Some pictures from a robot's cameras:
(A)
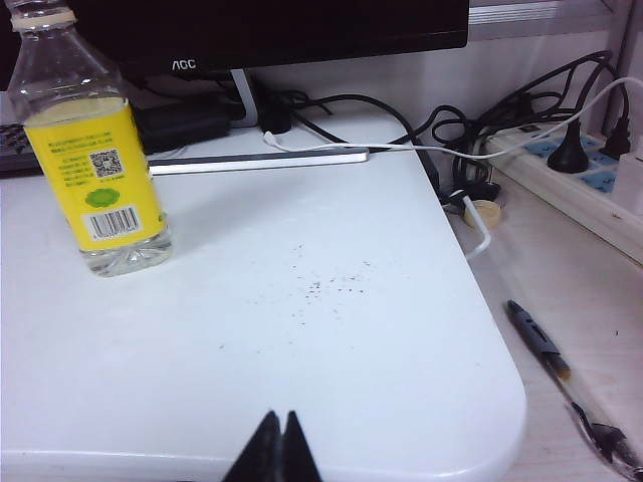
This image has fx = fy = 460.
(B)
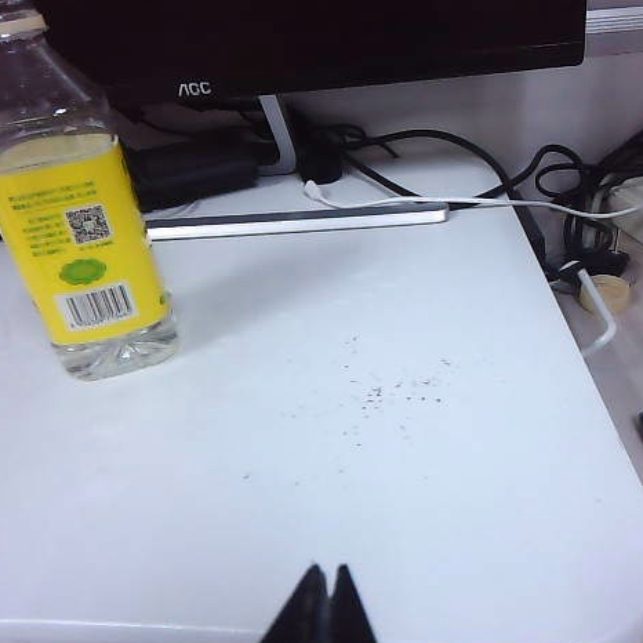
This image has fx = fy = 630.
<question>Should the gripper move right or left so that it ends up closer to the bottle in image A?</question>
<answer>left</answer>
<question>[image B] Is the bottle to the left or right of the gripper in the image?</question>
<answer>left</answer>
